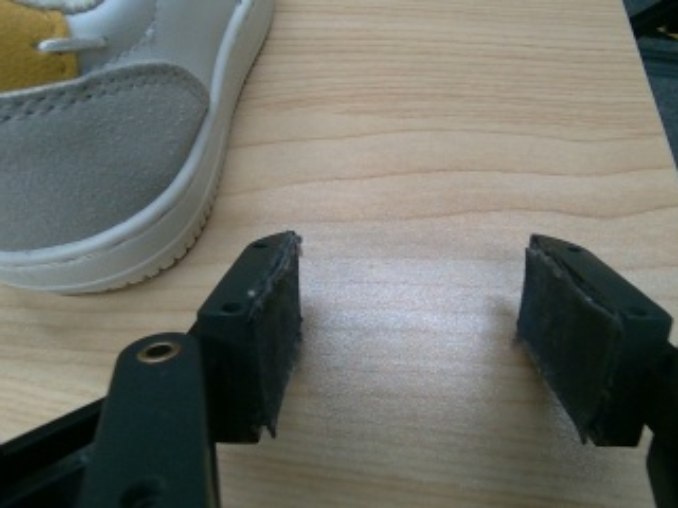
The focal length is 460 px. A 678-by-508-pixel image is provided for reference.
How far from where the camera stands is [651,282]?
0.355 feet

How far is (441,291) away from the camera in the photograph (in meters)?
0.110

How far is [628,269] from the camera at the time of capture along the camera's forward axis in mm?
110

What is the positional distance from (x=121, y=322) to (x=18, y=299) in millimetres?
27

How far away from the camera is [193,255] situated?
11.9 centimetres

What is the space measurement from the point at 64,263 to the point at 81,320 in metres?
0.021

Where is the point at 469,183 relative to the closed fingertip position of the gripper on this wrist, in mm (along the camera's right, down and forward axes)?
(19, -28, 14)

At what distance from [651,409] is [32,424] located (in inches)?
4.62

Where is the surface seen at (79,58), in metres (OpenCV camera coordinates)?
(-0.043, -0.032, 0.079)

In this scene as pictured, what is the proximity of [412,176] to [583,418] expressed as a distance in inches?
3.02

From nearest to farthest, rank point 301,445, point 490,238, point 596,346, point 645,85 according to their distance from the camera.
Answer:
1. point 596,346
2. point 301,445
3. point 490,238
4. point 645,85

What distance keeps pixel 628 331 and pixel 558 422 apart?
4.1 cm

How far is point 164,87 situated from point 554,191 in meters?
0.100

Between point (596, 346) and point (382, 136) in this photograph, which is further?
point (382, 136)

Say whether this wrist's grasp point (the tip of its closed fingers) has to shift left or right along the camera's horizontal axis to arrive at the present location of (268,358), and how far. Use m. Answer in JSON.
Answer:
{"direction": "left", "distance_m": 0.029}

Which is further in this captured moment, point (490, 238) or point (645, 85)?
point (645, 85)

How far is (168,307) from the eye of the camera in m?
0.112

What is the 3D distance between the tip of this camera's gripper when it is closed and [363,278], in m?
0.012

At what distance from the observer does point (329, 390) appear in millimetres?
101

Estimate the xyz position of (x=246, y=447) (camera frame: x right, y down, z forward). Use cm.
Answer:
(-1.9, 4.0, 9.6)

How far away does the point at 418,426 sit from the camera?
9.6 centimetres

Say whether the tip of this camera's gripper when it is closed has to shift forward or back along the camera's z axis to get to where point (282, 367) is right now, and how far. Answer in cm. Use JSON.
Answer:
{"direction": "back", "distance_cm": 2.9}

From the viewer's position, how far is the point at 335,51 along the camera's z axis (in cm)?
15.5

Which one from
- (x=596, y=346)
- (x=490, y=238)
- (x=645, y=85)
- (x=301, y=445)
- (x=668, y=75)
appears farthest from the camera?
(x=668, y=75)

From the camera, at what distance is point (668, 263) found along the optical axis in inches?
4.33

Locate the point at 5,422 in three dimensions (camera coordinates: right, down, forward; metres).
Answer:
(-0.070, 0.036, 0.102)
